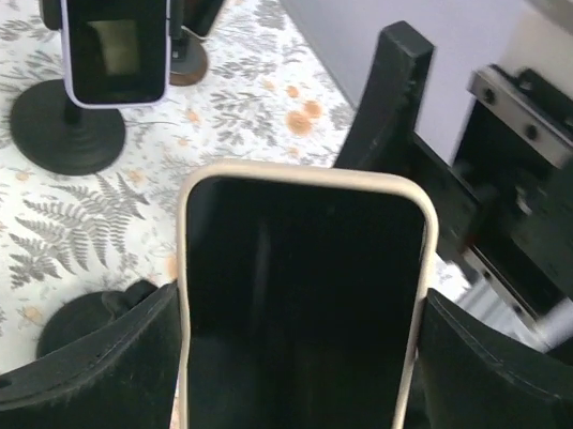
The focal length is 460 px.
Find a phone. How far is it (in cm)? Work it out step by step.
Location: (115, 9)
Edge pixels: (62, 43), (169, 43)
Apparent size = 169 - 62 = 107 px
Physical size ≈ 7.5 cm
Distance from the camera = focal length × physical size / apparent size = 460 × 7.5 / 107 = 32.2 cm
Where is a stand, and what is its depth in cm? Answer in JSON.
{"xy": [68, 137], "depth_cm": 47.6}
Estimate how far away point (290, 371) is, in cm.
14.6
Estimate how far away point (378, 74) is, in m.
0.172
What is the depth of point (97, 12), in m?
0.314
